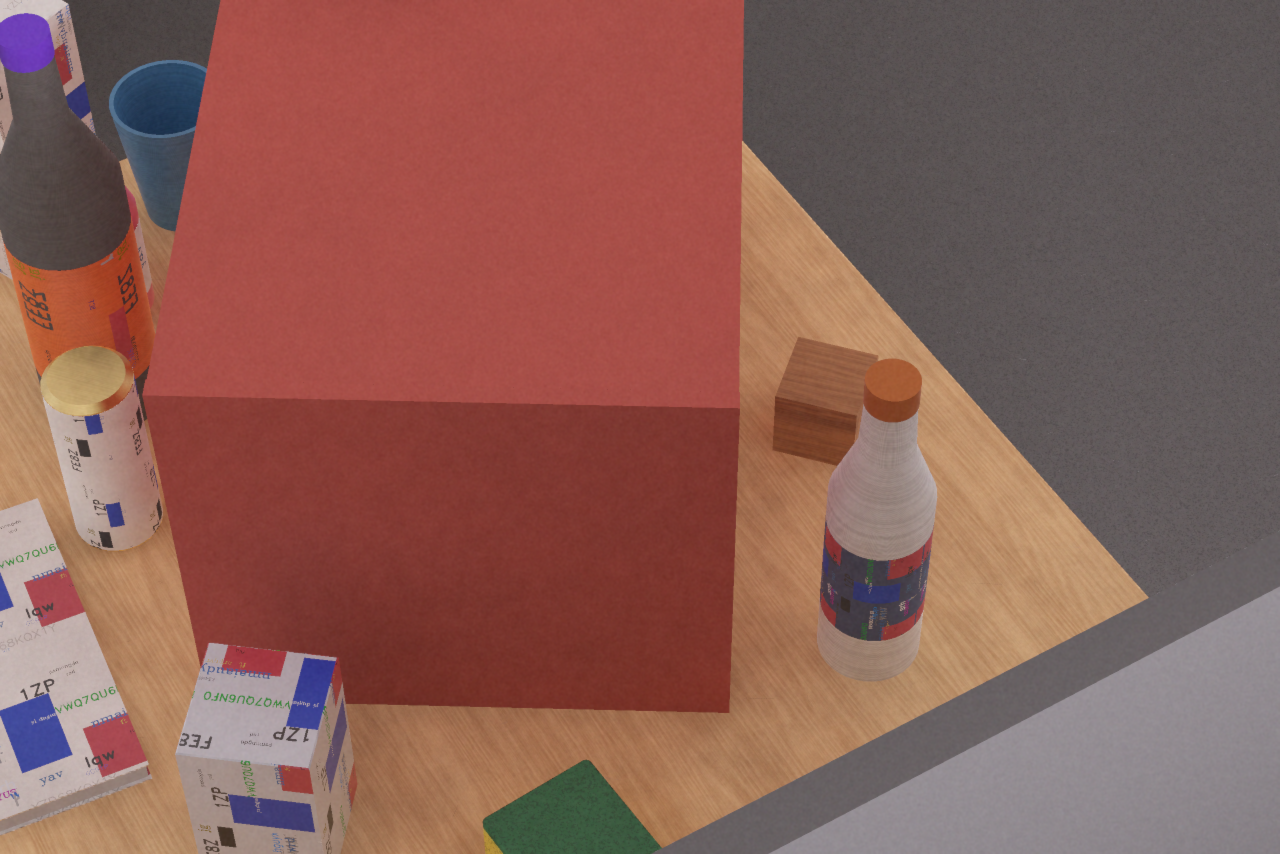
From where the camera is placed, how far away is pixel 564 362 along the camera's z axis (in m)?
1.422

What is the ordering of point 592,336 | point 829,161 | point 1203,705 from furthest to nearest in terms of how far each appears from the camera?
point 829,161 > point 592,336 > point 1203,705

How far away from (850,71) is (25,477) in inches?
64.41

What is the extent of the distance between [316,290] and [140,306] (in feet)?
0.892

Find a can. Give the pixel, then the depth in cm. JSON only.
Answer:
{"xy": [102, 447], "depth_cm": 160.6}

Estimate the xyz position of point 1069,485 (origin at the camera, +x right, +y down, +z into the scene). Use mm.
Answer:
(427, 58, 2779)

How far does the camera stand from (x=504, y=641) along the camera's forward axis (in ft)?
5.115

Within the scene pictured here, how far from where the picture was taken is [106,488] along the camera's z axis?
5.357 feet

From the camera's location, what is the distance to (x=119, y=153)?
3091 mm

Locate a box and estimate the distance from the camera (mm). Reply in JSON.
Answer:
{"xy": [267, 753], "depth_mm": 1441}

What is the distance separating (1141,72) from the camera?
10.397ft

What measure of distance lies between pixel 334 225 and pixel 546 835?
0.348 meters

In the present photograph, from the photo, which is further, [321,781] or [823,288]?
[823,288]

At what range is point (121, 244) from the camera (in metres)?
1.642

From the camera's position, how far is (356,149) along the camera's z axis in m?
1.523

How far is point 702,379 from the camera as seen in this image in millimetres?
1414

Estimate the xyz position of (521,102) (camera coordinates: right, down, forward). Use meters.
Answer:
(-0.066, -0.180, 1.546)

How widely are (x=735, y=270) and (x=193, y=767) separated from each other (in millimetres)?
382

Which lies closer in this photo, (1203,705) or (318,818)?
(1203,705)
